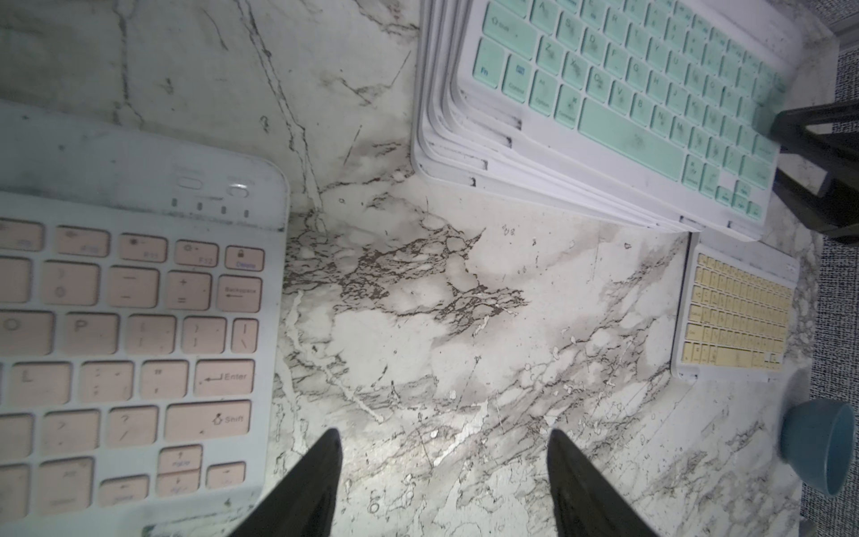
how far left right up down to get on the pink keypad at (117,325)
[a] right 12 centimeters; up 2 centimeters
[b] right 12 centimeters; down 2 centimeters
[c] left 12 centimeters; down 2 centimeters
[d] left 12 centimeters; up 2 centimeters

d

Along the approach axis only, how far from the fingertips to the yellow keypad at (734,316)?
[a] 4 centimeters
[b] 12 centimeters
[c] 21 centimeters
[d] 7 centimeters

c

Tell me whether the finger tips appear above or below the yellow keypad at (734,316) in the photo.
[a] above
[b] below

b

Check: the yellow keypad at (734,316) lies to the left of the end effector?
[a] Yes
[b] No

b

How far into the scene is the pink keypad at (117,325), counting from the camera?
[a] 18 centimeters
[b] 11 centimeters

b

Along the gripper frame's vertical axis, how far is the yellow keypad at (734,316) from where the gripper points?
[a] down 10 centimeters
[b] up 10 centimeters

a

